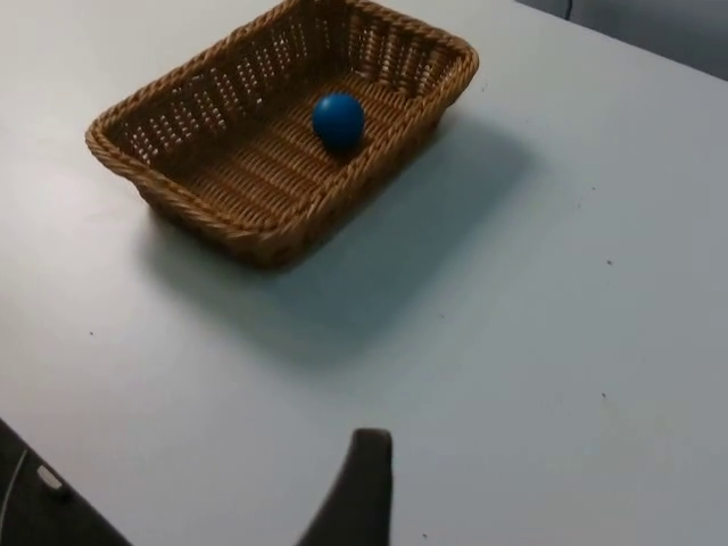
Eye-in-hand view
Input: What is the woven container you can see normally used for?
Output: Holding or carrying small items
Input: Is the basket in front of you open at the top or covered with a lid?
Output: The basket is open at the top.
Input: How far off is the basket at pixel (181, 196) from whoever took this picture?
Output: Estimated at 18.7 inches.
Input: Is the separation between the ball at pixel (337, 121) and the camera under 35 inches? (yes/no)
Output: Yes.
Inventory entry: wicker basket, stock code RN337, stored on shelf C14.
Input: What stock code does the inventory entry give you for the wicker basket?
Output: The stock code for the wicker basket is RN337.
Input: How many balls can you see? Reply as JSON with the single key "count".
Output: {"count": 1}
